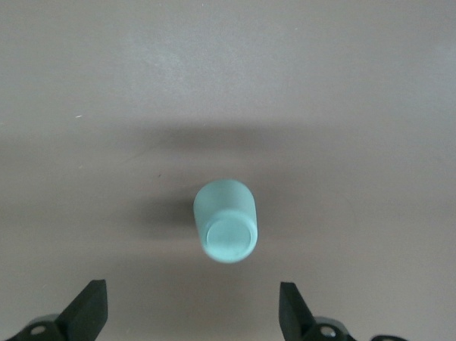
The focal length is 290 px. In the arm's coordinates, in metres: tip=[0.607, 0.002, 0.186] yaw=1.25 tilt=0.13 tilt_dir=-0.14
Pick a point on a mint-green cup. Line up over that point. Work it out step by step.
Mint-green cup: at (224, 206)
Spot straight below the gripper: (200, 197)
Error right in the picture ≈ 0.024 m
Error up in the picture ≈ 0.004 m
Picture right, in the arm's axes = (cos(yaw), sin(yaw)) = (cos(1.25), sin(1.25)) = (0.315, 0.949)
Picture up, in the arm's axes = (-sin(yaw), cos(yaw)) = (-0.949, 0.315)
Move = error right × picture right + error up × picture up = 0.024 × (0.315, 0.949) + 0.004 × (-0.949, 0.315) = (0.004, 0.024) m
Goal = tip + move = (0.607, 0.002) + (0.004, 0.024) = (0.611, 0.026) m
Length of the move = √(0.004² + 0.024²) = 0.024 m
Lined up already (within 0.02 m)? 0.024 ≥ 0.02, so no
